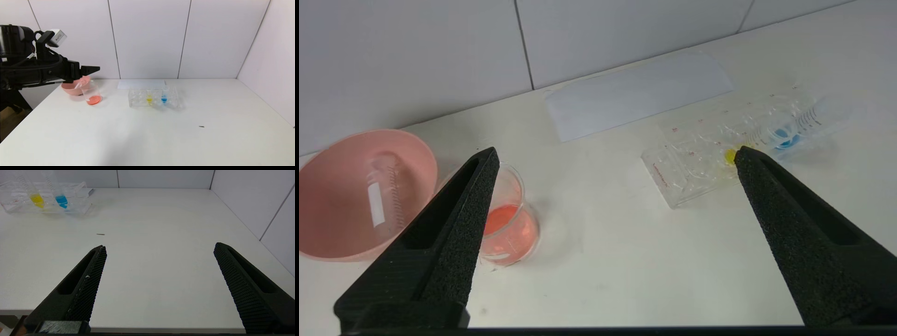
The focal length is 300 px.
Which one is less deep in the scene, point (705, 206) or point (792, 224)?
point (792, 224)

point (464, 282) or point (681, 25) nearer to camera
point (464, 282)

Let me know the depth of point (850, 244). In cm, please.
7.5

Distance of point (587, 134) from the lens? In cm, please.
43.9

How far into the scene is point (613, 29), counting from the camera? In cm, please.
45.1

